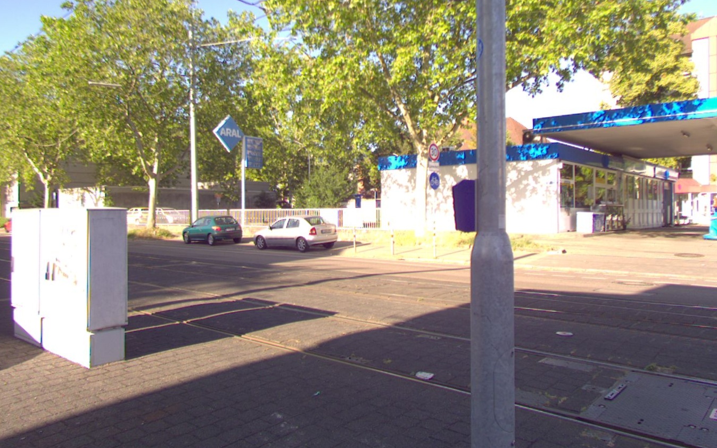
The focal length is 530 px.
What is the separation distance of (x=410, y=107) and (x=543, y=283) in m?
12.2

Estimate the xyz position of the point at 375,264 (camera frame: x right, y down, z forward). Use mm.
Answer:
(502, 1150, 15642)

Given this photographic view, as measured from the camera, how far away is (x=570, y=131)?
22440mm

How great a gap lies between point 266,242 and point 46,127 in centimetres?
2390

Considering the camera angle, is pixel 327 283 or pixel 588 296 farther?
pixel 327 283

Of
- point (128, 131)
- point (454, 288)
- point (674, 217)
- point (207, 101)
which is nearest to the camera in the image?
point (454, 288)

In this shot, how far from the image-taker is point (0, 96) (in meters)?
40.3

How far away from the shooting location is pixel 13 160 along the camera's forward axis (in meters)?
45.8

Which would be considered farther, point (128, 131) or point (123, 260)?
point (128, 131)

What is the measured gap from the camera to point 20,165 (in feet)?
150

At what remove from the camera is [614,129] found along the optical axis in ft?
73.4

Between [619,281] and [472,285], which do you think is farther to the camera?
[619,281]

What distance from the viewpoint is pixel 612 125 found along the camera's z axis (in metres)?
21.2

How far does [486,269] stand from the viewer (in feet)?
47.5

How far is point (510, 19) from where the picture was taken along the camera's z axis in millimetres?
1891

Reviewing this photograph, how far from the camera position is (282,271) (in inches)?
489

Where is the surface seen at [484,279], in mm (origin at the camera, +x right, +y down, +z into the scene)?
(2629, 1125, 11157)

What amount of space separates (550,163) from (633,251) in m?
6.44

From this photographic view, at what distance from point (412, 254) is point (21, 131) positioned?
110 ft

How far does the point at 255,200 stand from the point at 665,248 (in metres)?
44.7

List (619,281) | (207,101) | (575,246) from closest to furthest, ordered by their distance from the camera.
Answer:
1. (619,281)
2. (575,246)
3. (207,101)

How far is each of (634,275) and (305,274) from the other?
8.12 m

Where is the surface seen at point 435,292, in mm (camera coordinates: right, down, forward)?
(1295, 1108, 8983)
